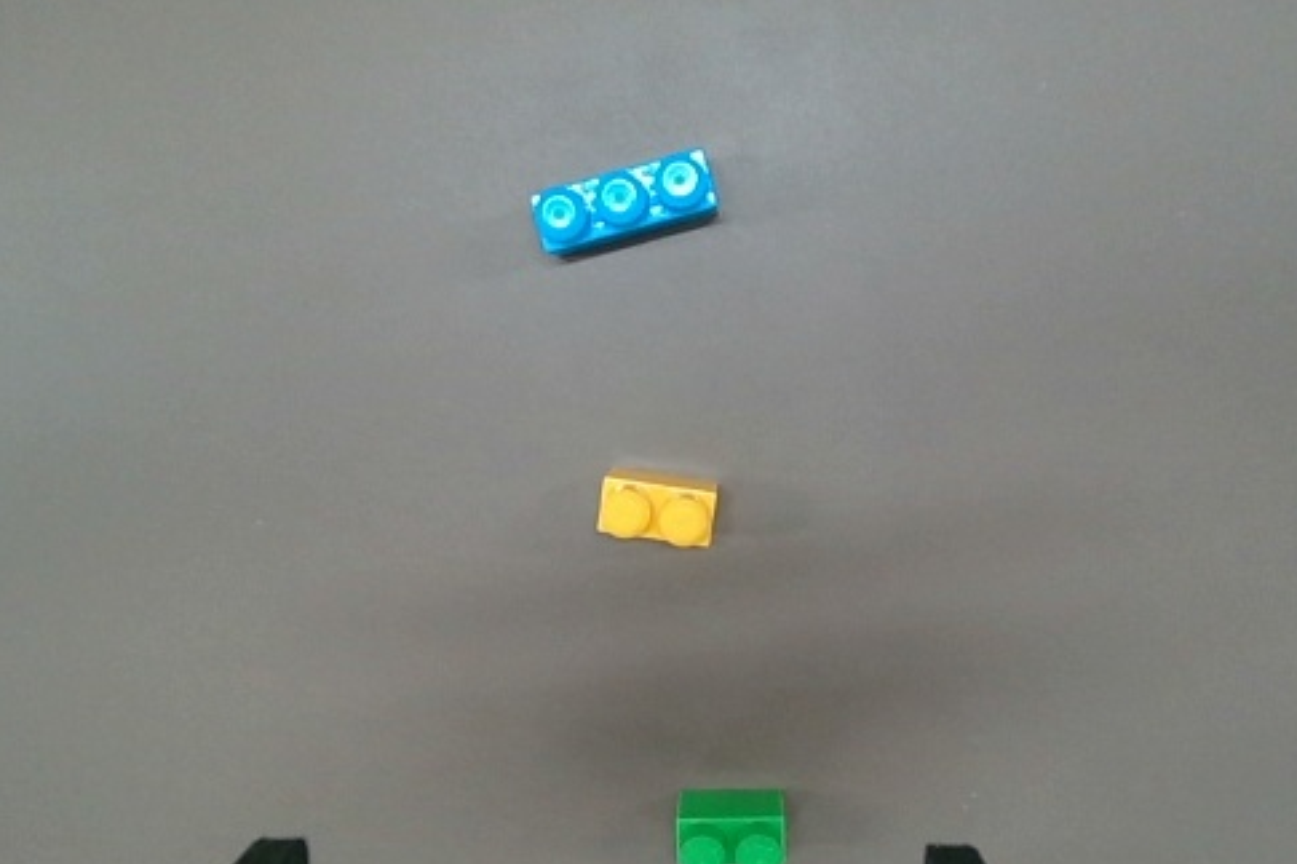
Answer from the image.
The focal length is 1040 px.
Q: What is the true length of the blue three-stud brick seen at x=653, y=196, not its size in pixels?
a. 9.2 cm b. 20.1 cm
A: a. 9.2 cm
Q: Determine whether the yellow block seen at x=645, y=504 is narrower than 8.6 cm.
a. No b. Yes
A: b. Yes
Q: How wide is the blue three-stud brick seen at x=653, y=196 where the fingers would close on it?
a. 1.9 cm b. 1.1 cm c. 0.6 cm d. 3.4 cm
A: d. 3.4 cm
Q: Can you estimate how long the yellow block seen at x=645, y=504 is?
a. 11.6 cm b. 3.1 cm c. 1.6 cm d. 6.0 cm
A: d. 6.0 cm
